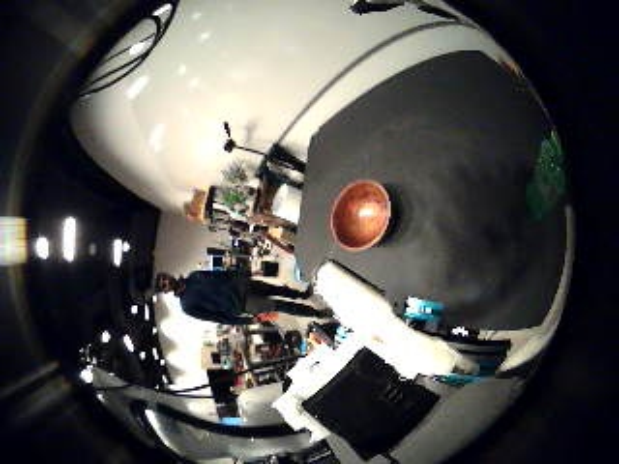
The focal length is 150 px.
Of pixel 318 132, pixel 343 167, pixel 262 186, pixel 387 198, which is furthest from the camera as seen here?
pixel 262 186

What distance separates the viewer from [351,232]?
439mm

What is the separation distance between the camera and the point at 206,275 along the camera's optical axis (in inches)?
50.37

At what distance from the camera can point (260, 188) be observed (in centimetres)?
145.9

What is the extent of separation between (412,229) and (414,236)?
0.020 metres

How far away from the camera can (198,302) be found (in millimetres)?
1068

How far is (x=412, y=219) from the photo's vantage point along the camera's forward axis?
0.331 metres

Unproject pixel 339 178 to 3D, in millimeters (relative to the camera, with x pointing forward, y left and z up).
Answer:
(602, -130, 210)

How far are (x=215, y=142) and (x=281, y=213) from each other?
0.870 metres

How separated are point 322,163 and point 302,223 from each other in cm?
32.9

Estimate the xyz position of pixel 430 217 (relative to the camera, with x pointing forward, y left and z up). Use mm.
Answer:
(293, -289, 27)

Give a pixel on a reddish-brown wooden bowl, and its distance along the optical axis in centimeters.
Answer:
(362,213), 45.0 centimeters

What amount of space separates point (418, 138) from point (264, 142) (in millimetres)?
1071

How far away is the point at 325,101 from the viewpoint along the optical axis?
26.44 inches

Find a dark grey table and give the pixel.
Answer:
(455, 173)

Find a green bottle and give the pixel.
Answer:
(546,174)

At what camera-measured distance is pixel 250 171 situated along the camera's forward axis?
1507 millimetres

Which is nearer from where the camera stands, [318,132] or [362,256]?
[362,256]

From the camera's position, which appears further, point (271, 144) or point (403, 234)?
point (271, 144)

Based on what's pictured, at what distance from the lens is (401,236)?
350 millimetres
